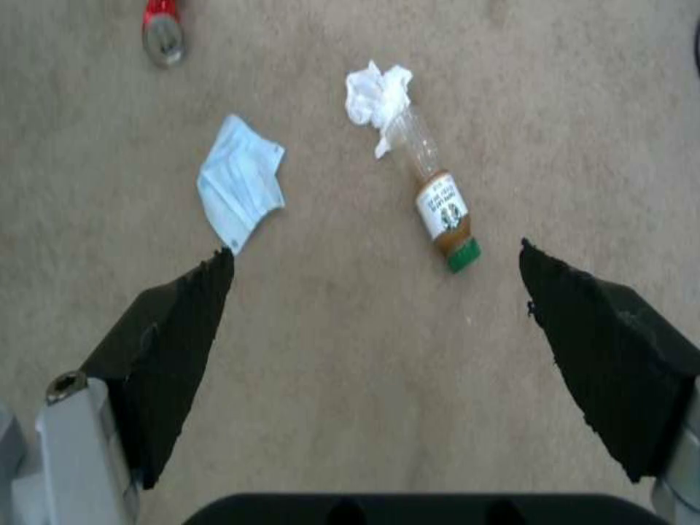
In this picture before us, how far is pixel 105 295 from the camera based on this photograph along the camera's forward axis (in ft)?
1.288

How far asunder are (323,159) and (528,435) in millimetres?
361

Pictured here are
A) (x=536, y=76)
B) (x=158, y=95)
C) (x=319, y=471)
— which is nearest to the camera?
(x=319, y=471)

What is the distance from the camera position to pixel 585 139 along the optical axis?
0.540 m

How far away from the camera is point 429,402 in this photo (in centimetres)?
41.2

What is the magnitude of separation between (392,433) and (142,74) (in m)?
0.468

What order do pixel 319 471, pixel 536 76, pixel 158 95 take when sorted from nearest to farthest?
pixel 319 471
pixel 158 95
pixel 536 76

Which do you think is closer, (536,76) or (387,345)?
(387,345)

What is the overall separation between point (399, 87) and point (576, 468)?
419 millimetres

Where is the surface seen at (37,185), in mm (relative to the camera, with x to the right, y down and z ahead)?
(-370, -65, 413)

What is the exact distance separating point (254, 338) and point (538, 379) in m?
0.347

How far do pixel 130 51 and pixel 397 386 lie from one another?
47.8cm

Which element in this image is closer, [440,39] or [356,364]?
[356,364]

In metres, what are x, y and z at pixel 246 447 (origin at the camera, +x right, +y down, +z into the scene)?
(-0.112, 0.149, 0.373)

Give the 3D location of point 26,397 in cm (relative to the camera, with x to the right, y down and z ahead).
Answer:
(-33.2, 10.6, 35.8)

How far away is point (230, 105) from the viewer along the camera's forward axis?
0.473 m

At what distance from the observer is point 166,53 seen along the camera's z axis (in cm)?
46.4

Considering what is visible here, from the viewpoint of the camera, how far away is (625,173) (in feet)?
1.753

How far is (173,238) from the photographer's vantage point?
16.50 inches

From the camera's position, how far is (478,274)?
46.1 cm

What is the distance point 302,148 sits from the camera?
1.549 feet

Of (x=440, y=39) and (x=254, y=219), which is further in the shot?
(x=440, y=39)

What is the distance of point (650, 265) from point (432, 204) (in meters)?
0.338
